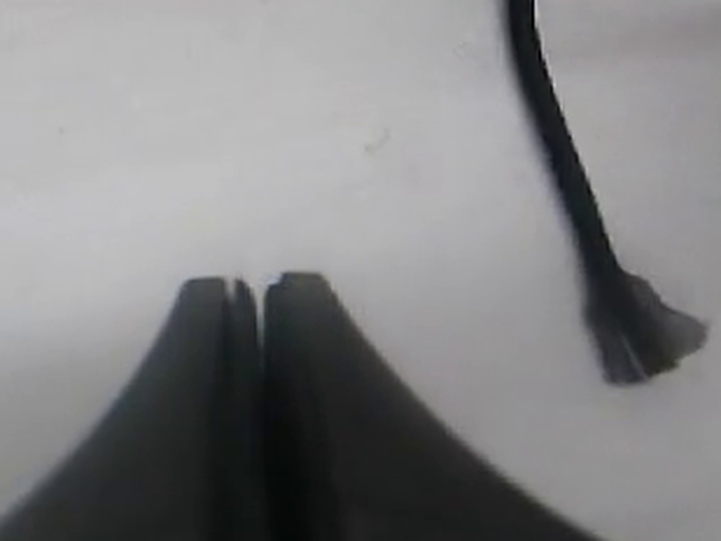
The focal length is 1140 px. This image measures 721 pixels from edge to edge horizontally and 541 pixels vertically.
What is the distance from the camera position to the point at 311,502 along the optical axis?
0.078 m

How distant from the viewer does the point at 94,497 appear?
0.076 m

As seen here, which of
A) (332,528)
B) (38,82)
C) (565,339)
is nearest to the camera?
(332,528)

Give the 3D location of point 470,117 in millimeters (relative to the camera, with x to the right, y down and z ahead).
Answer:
(28, -39, 297)

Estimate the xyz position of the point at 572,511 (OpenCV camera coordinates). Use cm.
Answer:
(5.1, 5.7, 29.8)

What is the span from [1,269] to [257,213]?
0.063 m

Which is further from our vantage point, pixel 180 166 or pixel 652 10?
pixel 652 10

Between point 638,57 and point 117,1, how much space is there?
13.8cm

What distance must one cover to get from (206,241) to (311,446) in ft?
0.648

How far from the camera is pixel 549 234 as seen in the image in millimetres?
300

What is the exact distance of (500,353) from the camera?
296 mm

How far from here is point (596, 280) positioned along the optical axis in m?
0.303

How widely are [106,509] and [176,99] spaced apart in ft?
0.699

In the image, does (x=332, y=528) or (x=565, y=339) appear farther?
(x=565, y=339)

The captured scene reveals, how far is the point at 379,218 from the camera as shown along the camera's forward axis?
28.9cm

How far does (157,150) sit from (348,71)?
5.3cm

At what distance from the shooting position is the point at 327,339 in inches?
4.00

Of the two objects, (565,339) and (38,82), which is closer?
(38,82)

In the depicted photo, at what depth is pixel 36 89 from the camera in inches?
10.61

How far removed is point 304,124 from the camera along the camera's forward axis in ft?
0.937

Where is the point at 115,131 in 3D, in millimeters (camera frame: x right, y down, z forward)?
(-59, -33, 274)

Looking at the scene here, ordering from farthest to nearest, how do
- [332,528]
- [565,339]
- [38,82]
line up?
[565,339]
[38,82]
[332,528]

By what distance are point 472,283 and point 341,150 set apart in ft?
0.153
